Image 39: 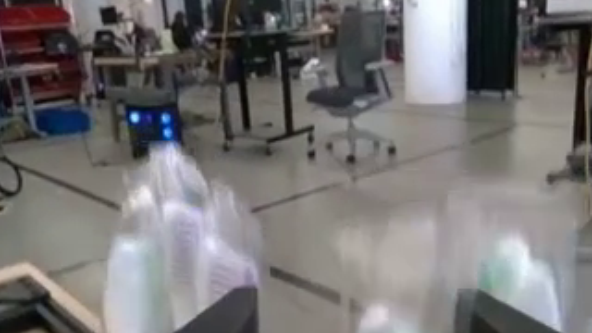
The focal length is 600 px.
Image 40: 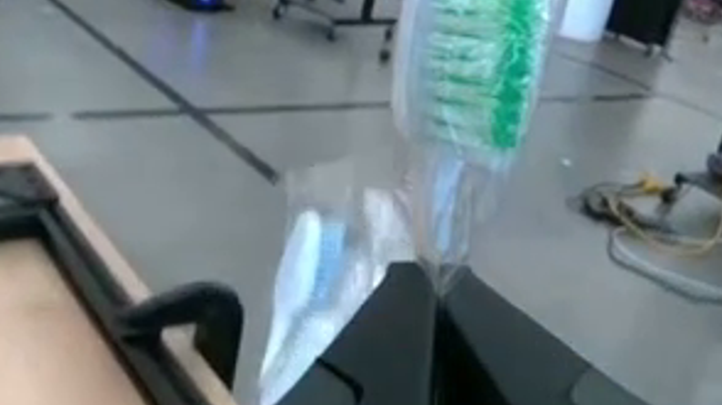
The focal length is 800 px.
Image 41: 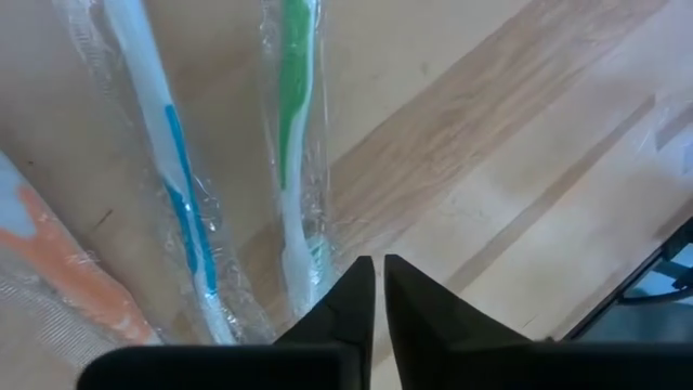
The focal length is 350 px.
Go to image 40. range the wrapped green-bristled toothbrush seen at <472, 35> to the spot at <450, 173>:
0.02 metres
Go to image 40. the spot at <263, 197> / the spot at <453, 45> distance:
2.61 metres
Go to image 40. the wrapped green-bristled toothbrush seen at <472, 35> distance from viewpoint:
0.10 metres
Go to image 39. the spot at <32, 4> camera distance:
5.83 metres
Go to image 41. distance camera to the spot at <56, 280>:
0.10 metres
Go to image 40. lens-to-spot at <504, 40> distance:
0.10 metres
